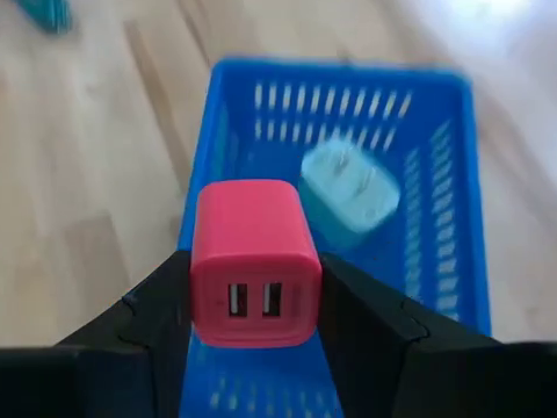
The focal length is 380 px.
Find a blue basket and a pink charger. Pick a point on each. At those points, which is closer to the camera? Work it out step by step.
Blue basket: at (283, 103), depth: about 19.3 cm
Pink charger: at (254, 272), depth: about 8.7 cm
Compare the depths: 8.7 < 19.3
Closer: pink charger
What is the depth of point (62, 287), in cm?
21.1
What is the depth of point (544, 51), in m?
0.231
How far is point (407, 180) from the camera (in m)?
0.200
